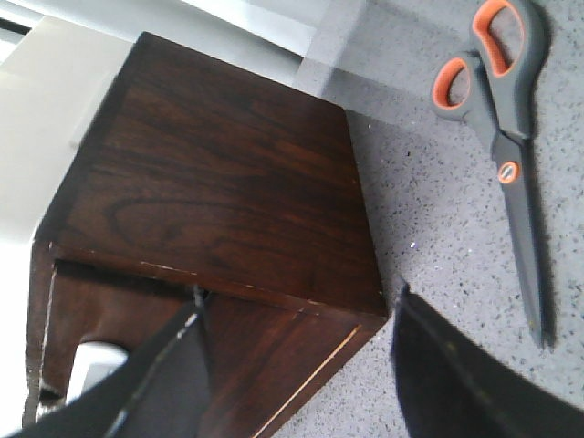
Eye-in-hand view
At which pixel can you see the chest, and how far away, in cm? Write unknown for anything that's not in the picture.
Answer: (x=220, y=182), 30.1 cm
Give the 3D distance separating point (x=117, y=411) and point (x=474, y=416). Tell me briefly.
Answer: Point (x=117, y=411) and point (x=474, y=416) are 5.3 cm apart.
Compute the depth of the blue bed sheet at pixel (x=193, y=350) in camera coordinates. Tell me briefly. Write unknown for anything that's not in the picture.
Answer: unknown
